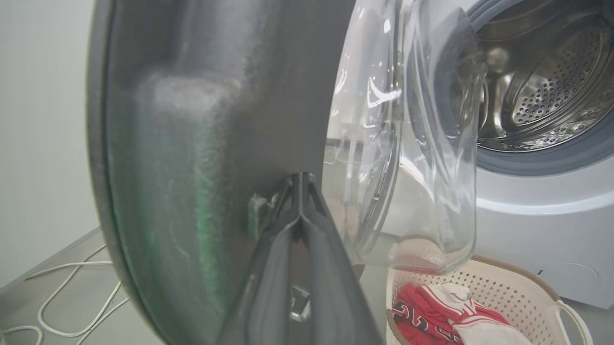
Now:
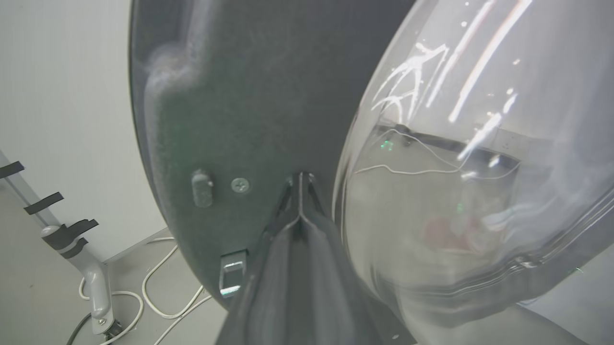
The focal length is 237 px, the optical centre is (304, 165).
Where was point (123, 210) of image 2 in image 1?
[3, 237]
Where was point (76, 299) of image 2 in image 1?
out of view
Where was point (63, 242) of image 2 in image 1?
out of view
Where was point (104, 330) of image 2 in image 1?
out of view
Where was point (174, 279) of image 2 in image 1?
[77, 300]
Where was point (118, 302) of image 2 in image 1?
[12, 339]
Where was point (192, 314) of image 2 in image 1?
[103, 323]
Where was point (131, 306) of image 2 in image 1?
[28, 338]
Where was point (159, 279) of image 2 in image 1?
[58, 305]
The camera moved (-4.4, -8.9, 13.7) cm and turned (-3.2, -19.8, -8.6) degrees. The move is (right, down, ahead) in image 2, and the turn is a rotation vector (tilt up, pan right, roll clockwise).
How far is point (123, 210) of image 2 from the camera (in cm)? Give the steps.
Same point in image 1: (3, 237)
Lens distortion: too large to triangulate
Estimated depth ≈ 72.7 cm
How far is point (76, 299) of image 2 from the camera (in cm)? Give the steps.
Same point in image 1: out of view, so can't triangulate
Estimated depth ≈ 70.6 cm
